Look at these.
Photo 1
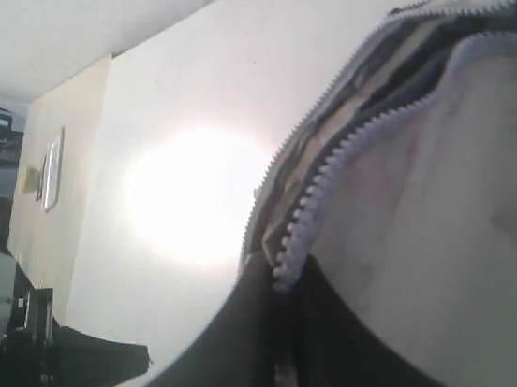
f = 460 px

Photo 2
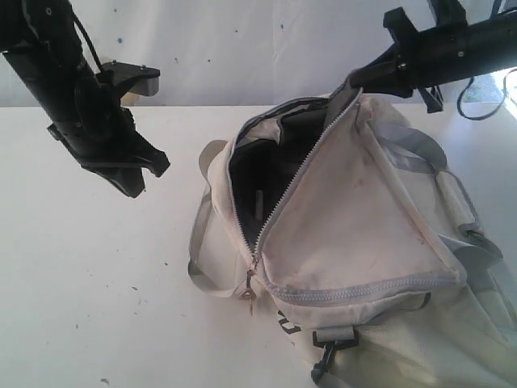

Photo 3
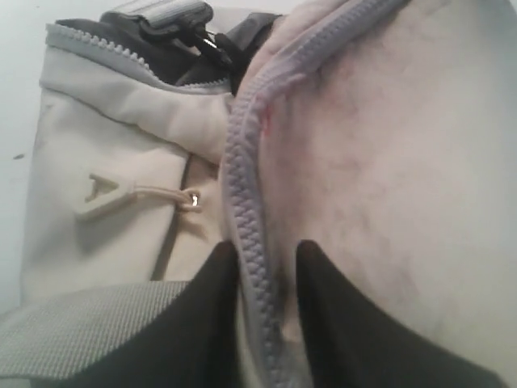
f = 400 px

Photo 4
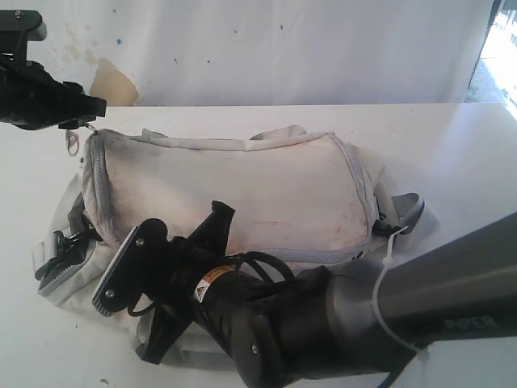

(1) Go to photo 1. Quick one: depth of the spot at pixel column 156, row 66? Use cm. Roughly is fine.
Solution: 83
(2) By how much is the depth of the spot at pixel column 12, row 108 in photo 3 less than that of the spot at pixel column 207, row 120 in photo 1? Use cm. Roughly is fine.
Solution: 42
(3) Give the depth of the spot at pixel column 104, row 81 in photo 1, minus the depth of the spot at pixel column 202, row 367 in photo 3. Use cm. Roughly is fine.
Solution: 105
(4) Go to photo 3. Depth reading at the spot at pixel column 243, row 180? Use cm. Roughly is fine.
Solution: 12
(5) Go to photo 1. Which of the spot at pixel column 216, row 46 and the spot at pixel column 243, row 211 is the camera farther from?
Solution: spot at pixel column 216, row 46
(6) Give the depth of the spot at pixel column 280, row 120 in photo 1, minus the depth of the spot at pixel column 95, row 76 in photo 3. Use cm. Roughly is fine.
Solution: 30
